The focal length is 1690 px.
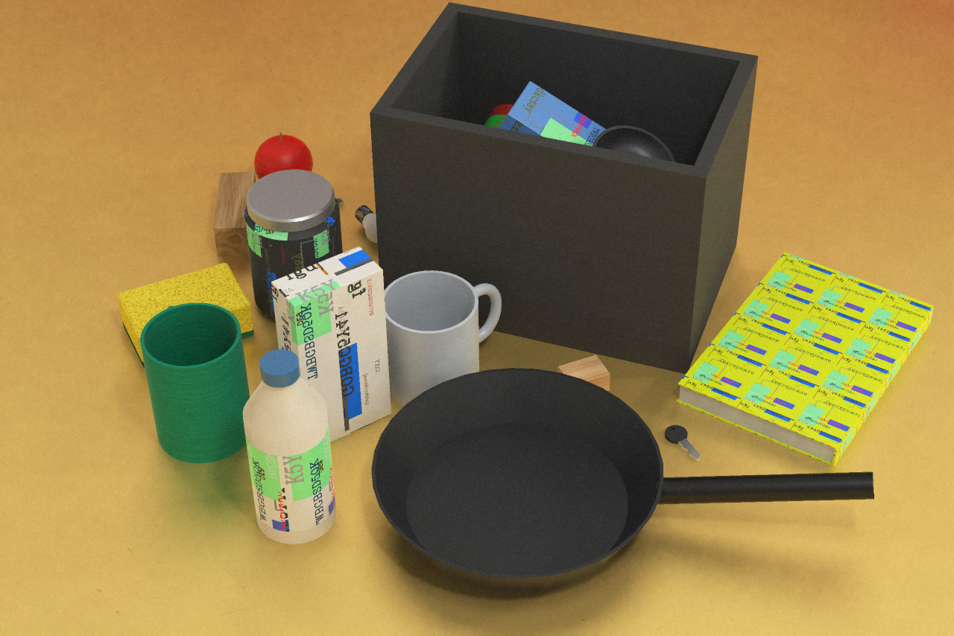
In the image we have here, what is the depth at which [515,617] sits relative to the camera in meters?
1.323

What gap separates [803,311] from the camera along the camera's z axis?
5.142 feet

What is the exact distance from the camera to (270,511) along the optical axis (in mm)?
1364

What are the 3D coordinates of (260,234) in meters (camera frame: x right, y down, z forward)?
(-0.196, -0.075, 1.528)

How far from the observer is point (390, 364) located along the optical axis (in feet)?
4.883

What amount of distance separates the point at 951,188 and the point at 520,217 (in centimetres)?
52.5

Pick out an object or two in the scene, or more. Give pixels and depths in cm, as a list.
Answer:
- book (806,357): 151.9 cm

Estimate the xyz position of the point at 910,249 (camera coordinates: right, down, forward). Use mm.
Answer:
(429, -68, 1671)

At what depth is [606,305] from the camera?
1517 mm

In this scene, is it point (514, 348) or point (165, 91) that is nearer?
point (514, 348)

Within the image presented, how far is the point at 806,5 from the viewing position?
203.2 cm

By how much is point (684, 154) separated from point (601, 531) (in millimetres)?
414

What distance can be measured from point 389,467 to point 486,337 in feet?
0.627

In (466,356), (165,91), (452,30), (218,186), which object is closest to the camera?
(466,356)

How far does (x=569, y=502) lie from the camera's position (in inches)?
55.55

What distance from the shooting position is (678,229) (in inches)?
56.49

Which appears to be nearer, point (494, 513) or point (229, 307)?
point (494, 513)

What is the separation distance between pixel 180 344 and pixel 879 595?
0.623 metres
